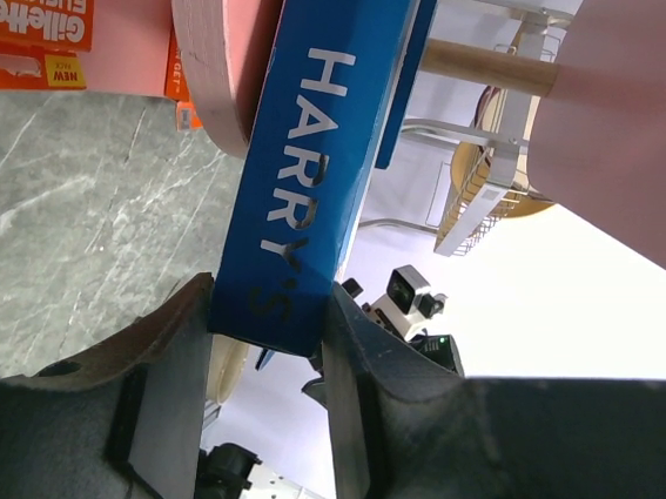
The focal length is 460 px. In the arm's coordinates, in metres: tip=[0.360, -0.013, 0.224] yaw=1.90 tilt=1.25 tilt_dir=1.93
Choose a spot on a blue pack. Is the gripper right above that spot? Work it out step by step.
Blue pack: pixel (308, 148)
Spot straight below the gripper: left of the image
Error right in the image ≈ 0.016 m
Error up in the image ≈ 0.045 m
Image right, in the arm's axes = (cos(yaw), sin(yaw)) = (cos(1.90), sin(1.90)) = (-0.323, 0.946)
Image up, in the arm's axes = (-sin(yaw), cos(yaw)) = (-0.946, -0.323)
Move = error right × image right + error up × image up = 0.016 × (-0.323, 0.946) + 0.045 × (-0.946, -0.323) = (-0.048, 0.001) m
New position = tip + move = (0.360, -0.013) + (-0.048, 0.001) = (0.312, -0.012) m
Length of the move = √((-0.048)² + 0.001²) = 0.048 m
Lined up (within 0.02 m)? 0.048 ≥ 0.02, so no
